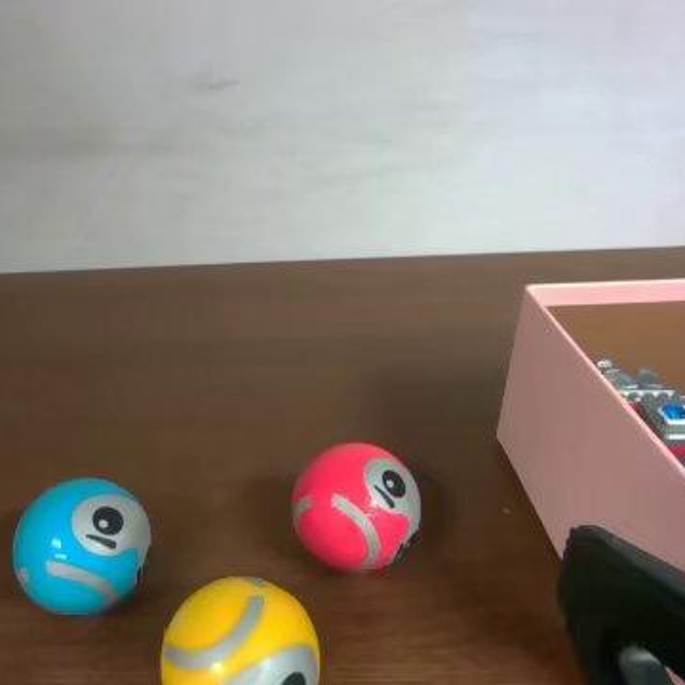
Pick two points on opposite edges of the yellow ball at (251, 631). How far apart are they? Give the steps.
Actual size ≈ 5.3 cm
Endpoints: (166, 631), (314, 631)
Size in pixels = 314 − 166 = 148 px
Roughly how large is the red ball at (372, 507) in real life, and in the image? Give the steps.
Actual size ≈ 5.6 cm
Endpoints: (293, 507), (419, 507)
Size in pixels = 419 − 293 = 126 px
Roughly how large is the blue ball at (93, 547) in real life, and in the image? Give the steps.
Actual size ≈ 5.6 cm
Endpoints: (14, 547), (149, 547)
Size in pixels = 149 − 14 = 135 px
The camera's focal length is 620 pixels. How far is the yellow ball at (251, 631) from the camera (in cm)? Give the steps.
Depth = focal length × actual size ÷ size in pixels = 620 × 5.3 ÷ 148 = 22.2 cm
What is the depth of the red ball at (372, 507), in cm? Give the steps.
Depth = focal length × actual size ÷ size in pixels = 620 × 5.6 ÷ 126 = 27.6 cm
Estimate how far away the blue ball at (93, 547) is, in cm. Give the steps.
Depth = focal length × actual size ÷ size in pixels = 620 × 5.6 ÷ 135 = 25.7 cm
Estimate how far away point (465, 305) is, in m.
0.532
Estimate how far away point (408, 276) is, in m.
0.586
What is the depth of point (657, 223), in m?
0.608
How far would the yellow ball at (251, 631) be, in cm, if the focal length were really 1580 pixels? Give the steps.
Depth = focal length × actual size ÷ size in pixels = 1580 × 5.3 ÷ 148 = 56.6 cm
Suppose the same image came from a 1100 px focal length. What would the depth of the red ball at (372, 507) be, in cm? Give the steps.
Depth = focal length × actual size ÷ size in pixels = 1100 × 5.6 ÷ 126 = 48.9 cm
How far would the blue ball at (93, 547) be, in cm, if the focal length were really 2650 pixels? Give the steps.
Depth = focal length × actual size ÷ size in pixels = 2650 × 5.6 ÷ 135 = 109.9 cm
